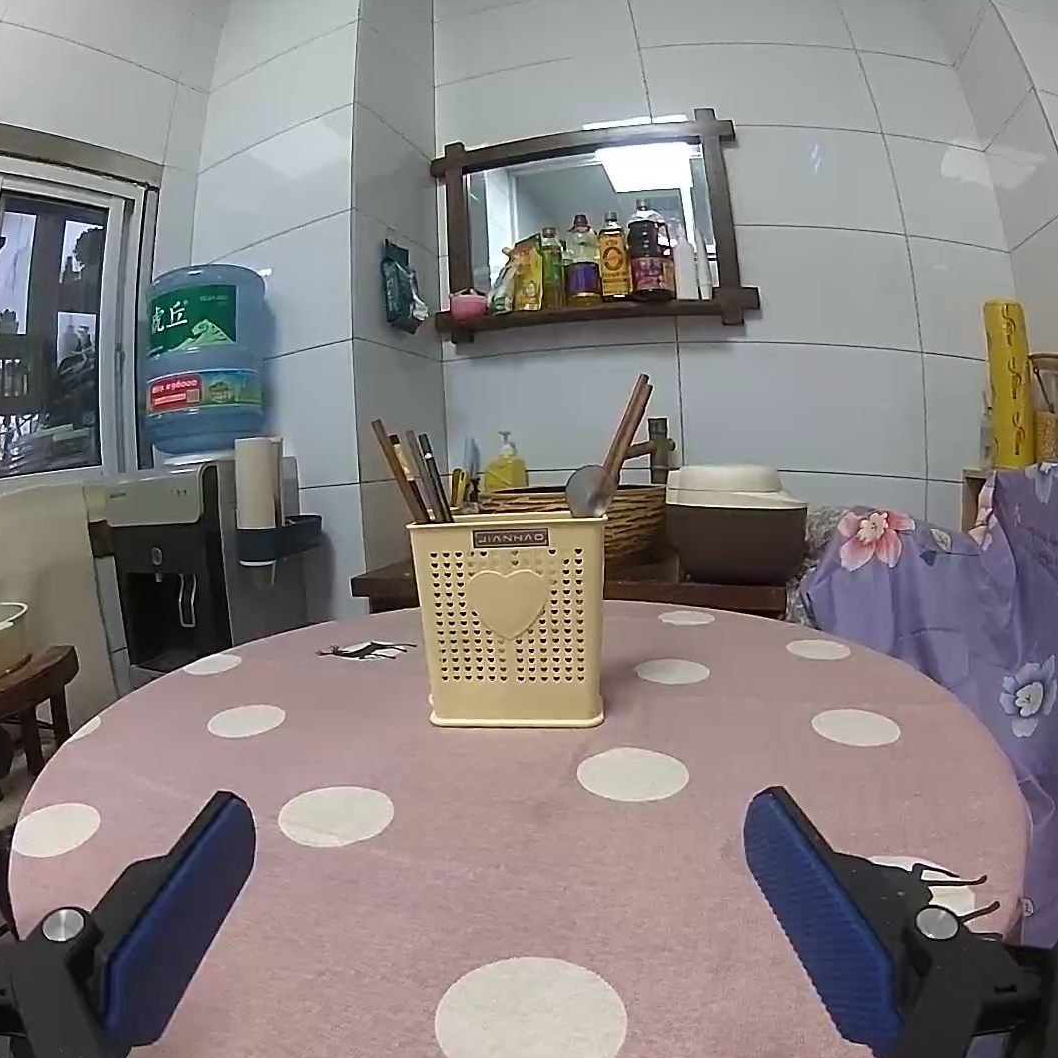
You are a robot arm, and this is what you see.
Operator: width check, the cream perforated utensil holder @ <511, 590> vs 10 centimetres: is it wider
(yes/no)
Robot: yes
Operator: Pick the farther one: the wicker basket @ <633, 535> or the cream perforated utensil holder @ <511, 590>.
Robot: wicker basket
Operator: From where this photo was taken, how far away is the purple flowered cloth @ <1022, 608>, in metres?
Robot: 0.755
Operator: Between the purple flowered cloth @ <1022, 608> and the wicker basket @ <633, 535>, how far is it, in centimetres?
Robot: 72.6
